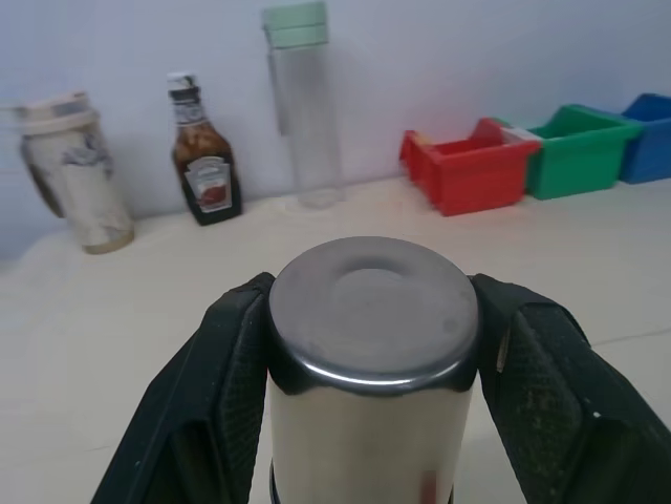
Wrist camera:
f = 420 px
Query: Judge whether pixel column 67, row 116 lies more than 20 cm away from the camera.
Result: yes
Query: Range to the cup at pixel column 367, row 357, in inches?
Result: 3.0 in or so.
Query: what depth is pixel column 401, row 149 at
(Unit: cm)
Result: 60.9 cm, roughly.
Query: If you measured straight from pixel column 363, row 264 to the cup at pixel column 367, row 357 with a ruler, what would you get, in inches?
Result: ~1.2 in
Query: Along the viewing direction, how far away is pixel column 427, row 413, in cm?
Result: About 7.8 cm from the camera.
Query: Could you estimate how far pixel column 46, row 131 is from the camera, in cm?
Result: About 46.5 cm from the camera.
